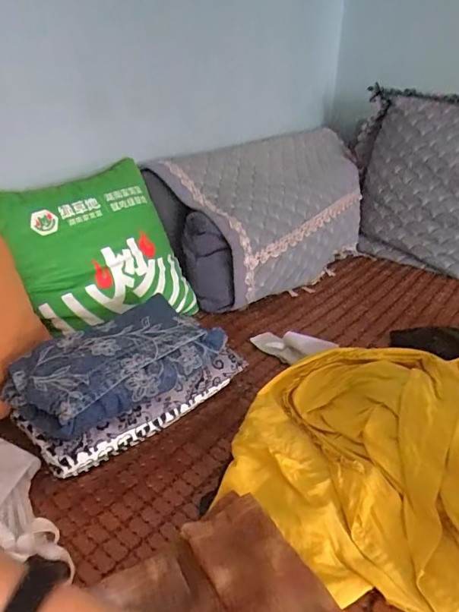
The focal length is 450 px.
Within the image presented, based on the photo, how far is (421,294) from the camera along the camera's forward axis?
45.03 inches

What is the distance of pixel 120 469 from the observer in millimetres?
605

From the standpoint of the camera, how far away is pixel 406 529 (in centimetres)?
52.2

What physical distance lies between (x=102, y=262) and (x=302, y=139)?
94.5cm

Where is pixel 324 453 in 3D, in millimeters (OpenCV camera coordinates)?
(127, 199, 611)

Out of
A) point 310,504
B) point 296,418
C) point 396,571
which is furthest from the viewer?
point 296,418

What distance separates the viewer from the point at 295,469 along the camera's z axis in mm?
579

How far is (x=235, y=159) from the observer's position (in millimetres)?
1104

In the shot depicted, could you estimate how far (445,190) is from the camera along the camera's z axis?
127.3cm

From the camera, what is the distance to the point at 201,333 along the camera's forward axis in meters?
0.654

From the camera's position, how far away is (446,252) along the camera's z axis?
4.185ft

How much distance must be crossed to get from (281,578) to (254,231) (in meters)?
0.679

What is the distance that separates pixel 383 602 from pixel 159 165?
2.871ft

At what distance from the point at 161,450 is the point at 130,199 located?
464mm

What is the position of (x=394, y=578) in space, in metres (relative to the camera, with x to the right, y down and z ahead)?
(0.171, 0.281, 0.468)

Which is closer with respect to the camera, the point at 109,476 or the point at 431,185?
the point at 109,476

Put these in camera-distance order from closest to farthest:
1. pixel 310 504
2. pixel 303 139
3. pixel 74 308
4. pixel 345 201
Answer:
pixel 310 504
pixel 74 308
pixel 345 201
pixel 303 139

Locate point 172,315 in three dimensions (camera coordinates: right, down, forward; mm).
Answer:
(-87, 15, 701)

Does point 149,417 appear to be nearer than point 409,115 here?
Yes

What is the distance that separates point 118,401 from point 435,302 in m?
0.848

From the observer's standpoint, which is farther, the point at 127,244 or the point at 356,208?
the point at 356,208

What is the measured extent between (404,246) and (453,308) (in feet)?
0.979

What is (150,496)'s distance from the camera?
1.858 feet
